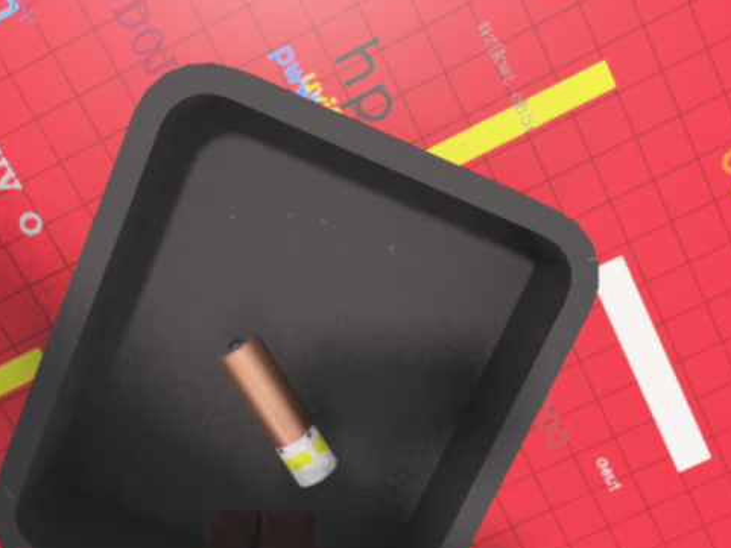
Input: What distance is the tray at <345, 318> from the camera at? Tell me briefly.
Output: Estimated at 263 millimeters.
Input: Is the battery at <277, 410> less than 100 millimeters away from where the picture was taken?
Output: No
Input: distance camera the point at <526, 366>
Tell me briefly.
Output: Somewhere near 232 millimeters.
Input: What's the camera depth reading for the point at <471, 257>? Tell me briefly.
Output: Depth: 260 millimeters.
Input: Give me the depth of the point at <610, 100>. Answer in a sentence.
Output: It's roughly 255 millimeters from the lens.
